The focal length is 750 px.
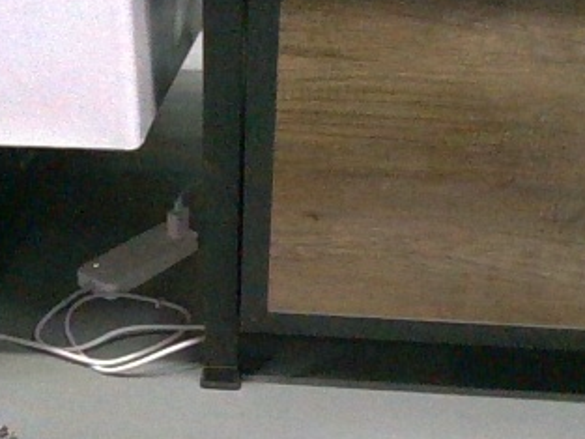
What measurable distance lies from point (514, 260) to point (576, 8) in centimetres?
25.6

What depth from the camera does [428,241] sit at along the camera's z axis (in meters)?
0.805

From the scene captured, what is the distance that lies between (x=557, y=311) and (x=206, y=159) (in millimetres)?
426

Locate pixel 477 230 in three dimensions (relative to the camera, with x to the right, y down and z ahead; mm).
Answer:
(194, 13, 799)

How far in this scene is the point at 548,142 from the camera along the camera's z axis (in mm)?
764

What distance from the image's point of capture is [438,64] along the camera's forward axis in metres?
0.727

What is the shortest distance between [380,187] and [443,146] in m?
0.074

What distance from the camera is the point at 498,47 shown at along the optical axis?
0.727 meters

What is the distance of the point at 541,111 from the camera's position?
752 mm

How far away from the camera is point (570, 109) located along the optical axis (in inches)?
29.52

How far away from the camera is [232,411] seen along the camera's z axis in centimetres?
89.9

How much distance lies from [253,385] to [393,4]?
48.8cm

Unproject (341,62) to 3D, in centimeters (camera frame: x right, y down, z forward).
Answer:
(4.5, -14.7, 72.8)

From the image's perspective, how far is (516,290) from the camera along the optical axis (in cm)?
83.7

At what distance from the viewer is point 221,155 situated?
2.537 ft

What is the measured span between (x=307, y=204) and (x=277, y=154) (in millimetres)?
61

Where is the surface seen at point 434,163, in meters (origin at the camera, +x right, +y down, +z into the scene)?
(0.142, -0.055, 0.771)

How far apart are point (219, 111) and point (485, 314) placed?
0.376 m
